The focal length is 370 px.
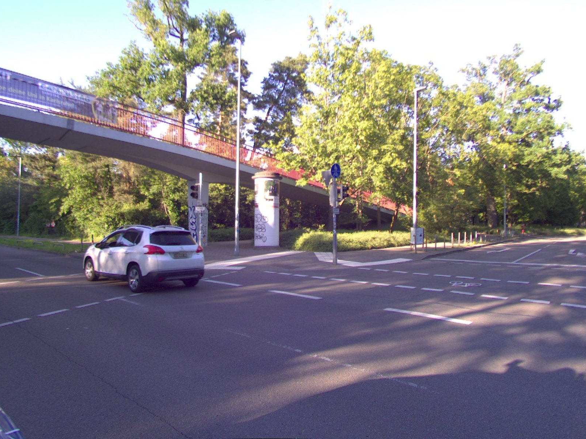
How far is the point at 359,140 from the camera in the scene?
20.9 m

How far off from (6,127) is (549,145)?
47371 millimetres

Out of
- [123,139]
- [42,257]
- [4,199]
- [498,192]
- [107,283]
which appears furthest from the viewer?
[4,199]

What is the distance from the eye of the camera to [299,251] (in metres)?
19.3

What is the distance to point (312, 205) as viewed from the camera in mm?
35438

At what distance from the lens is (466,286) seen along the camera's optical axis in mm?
9864

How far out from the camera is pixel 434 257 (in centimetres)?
1840

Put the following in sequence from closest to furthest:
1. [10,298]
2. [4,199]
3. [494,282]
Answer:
[10,298], [494,282], [4,199]

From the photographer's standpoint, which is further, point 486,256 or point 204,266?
point 486,256

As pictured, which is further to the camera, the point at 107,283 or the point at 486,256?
the point at 486,256

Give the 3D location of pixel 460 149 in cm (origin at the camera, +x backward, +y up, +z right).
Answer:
(-2503, 452, 1111)

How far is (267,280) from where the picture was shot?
11.0 m

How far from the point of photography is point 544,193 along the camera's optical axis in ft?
161

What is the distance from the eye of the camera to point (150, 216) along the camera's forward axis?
29.8 meters

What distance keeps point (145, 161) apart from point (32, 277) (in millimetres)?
9448

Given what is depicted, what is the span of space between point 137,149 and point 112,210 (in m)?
12.7

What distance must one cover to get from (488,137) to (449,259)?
2856 centimetres

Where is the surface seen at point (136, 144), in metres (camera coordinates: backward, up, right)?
(-16.65, 3.39, -7.29)

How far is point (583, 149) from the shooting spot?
148 feet

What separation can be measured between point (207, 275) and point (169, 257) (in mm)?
840

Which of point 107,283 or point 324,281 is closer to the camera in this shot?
point 107,283

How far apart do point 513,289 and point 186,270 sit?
7.92 meters

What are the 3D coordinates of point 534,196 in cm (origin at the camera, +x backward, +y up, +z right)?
(-5725, 335, 3622)
